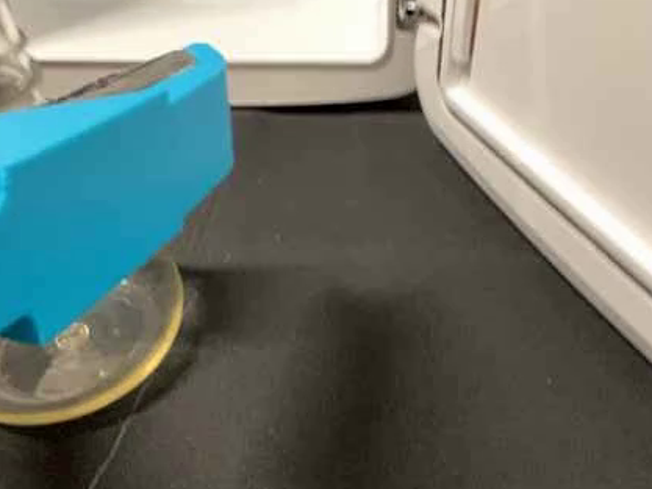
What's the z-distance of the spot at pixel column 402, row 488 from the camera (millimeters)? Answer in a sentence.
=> From the viewpoint of this photo, the spot at pixel column 402, row 488 is 210 mm away.
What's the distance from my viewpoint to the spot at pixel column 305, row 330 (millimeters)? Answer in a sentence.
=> Seen from the camera, the spot at pixel column 305, row 330 lies at a depth of 256 mm.
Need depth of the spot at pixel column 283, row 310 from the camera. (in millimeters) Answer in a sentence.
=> Relative to the camera, the spot at pixel column 283, row 310 sits at a depth of 263 mm.
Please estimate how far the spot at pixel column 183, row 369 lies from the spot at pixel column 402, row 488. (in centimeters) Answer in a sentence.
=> The straight-line distance between the spot at pixel column 183, row 369 and the spot at pixel column 402, row 488 is 9 cm.
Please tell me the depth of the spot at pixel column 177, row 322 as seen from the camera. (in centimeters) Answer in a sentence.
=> Relative to the camera, the spot at pixel column 177, row 322 sits at a depth of 24 cm.
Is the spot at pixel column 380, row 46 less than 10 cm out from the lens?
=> no
